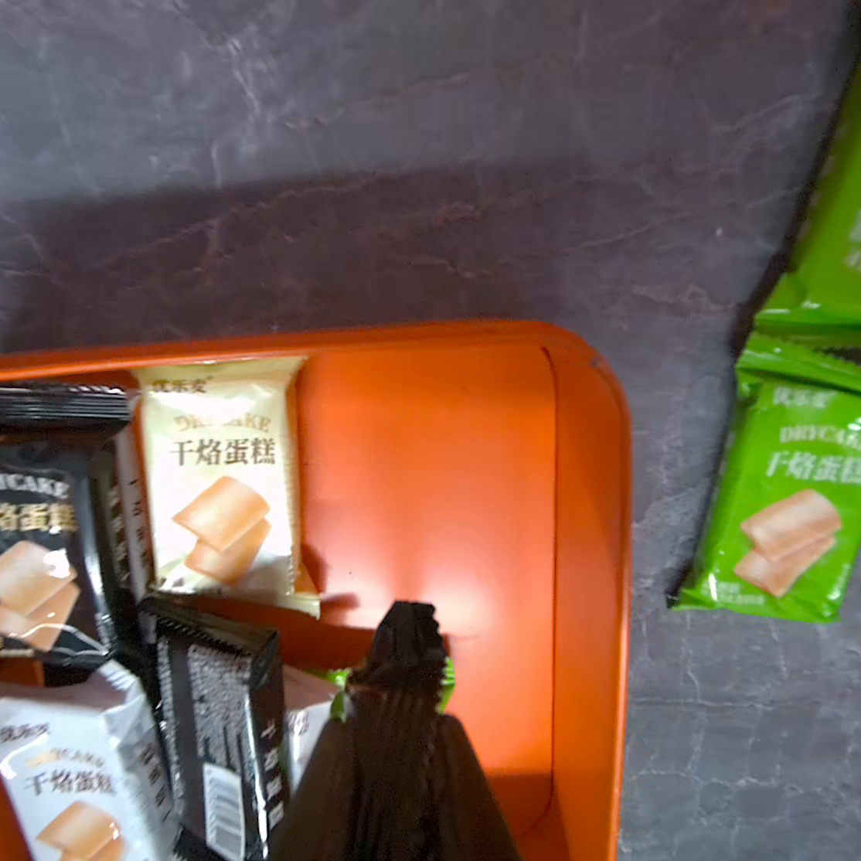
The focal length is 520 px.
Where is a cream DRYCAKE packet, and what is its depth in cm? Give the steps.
Position in the image: (218, 423)
Edges: (148, 476), (297, 476)
Size in pixels = 297 - 148 = 149 px
Actual size ≈ 4.4 cm
Depth = focal length · actual size / size in pixels = 520 · 4.4 / 149 = 15.4 cm
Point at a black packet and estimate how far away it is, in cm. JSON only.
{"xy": [218, 658], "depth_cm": 14.9}
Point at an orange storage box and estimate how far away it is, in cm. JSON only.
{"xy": [465, 439], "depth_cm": 16.4}
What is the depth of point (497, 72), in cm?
14.3
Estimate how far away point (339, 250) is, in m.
0.15
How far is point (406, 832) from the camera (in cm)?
7.3
